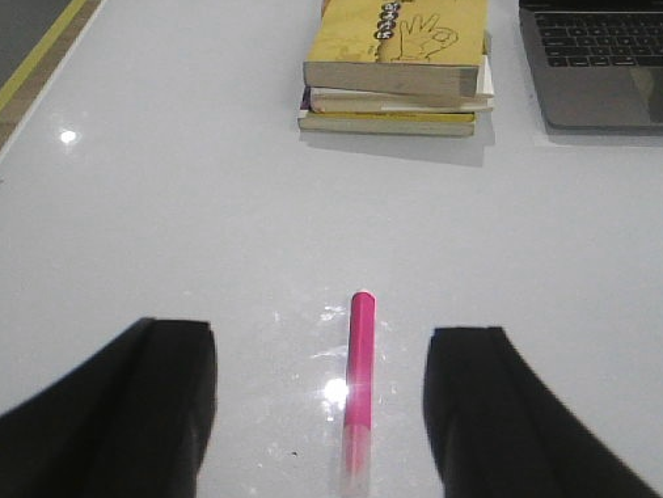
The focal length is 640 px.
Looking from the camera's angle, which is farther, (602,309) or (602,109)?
(602,109)

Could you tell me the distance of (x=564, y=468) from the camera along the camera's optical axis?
0.262 ft

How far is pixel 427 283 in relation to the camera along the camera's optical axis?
44.8 centimetres

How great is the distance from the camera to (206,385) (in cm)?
10.7

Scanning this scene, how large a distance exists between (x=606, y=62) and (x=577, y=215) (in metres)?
0.206

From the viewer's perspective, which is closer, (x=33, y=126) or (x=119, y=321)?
(x=119, y=321)

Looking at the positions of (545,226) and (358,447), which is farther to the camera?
(545,226)

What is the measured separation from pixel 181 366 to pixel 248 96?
21.14 inches

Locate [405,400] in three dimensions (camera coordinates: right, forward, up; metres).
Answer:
(0.044, 0.389, -0.090)

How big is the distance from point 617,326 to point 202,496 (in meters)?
0.273

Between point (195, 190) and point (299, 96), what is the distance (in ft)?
0.499

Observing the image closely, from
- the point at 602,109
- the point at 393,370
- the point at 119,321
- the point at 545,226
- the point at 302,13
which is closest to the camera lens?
the point at 393,370

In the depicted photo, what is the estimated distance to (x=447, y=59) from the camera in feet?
1.686

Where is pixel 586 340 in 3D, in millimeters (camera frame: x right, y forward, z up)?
(161, 412, -57)

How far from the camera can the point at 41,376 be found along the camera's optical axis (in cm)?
41.0

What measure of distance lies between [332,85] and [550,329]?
267 mm

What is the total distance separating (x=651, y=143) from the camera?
0.538m

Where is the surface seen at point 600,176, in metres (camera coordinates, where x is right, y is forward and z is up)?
(0.214, 0.514, 0.058)

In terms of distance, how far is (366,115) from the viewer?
1.818 feet

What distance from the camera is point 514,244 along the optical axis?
46.9 centimetres

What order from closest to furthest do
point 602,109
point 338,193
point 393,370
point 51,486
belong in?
point 51,486 < point 393,370 < point 338,193 < point 602,109

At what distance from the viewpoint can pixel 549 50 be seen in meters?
0.624

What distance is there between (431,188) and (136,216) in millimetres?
235
